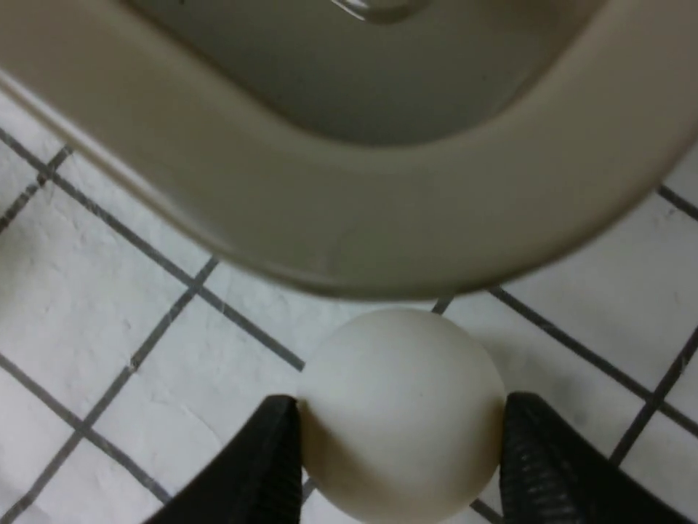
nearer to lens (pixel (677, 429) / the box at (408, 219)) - the box at (408, 219)
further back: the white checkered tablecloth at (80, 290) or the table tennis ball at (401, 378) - the white checkered tablecloth
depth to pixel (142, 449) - 6 inches
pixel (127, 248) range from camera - 6 inches
